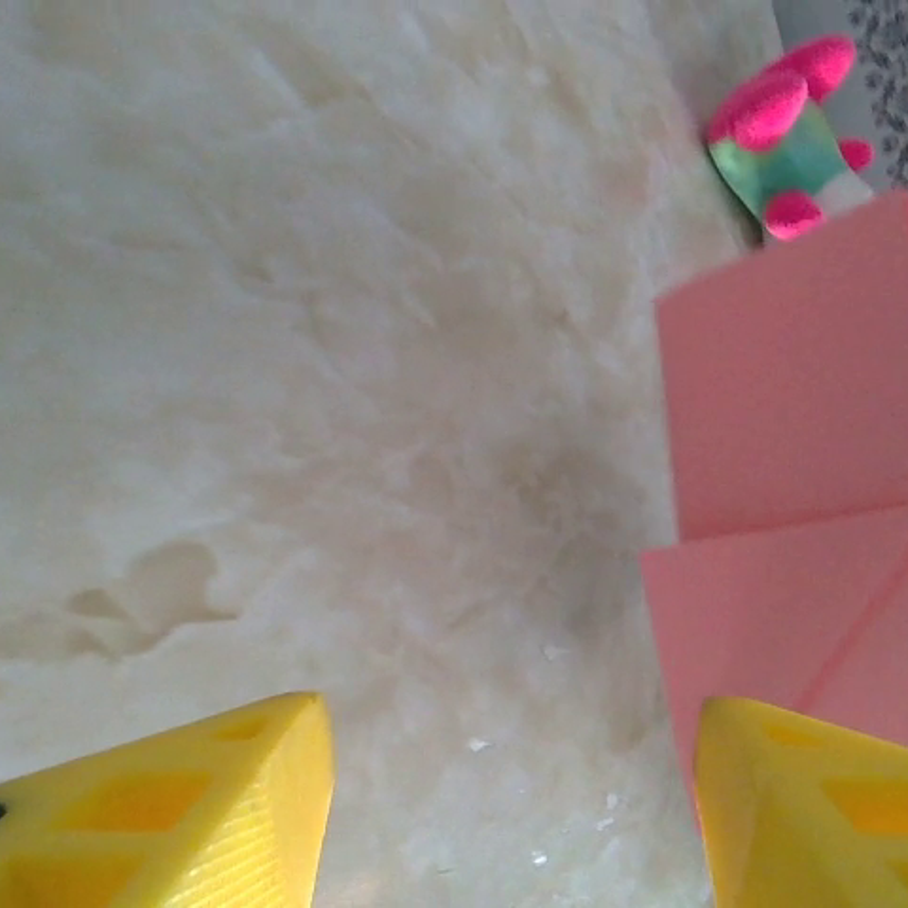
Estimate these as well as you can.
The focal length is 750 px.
Prompt: Whether the salmon-pink paper sheet near [804, 436] is to the gripper's right. (Y/N)
Response: Y

Prompt: 10 in forward along the gripper axis — would that still leave it short of the salmon-pink paper sheet near [804, 436]? (Y/N)
Response: N

